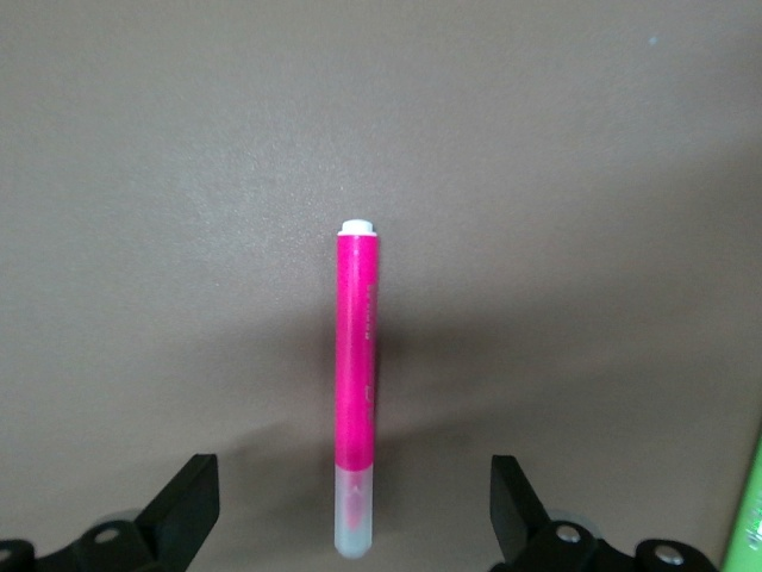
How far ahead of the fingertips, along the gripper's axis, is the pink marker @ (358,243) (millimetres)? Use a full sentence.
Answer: The approach-axis offset between the TCP and the pink marker @ (358,243) is 13 mm.
